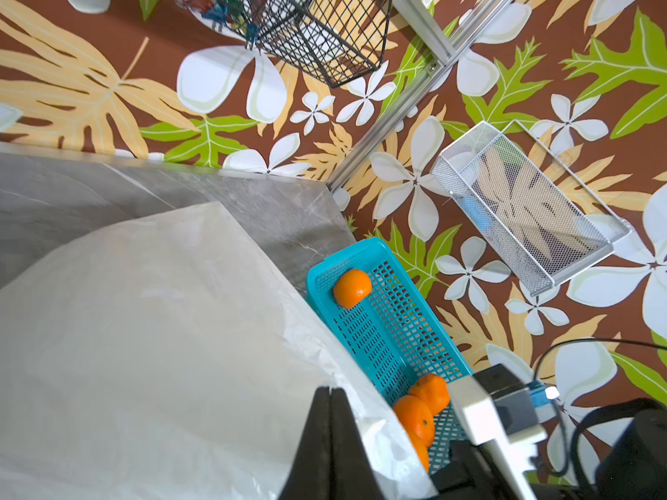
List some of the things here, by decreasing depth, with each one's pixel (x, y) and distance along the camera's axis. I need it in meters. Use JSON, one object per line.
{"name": "teal plastic basket", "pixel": [394, 335], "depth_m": 0.594}
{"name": "white mesh basket", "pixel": [542, 236], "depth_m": 0.518}
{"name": "orange fruit", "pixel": [354, 286], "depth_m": 0.515}
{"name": "orange fruit", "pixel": [431, 388], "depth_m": 0.492}
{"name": "orange fruit", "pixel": [414, 414], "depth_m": 0.437}

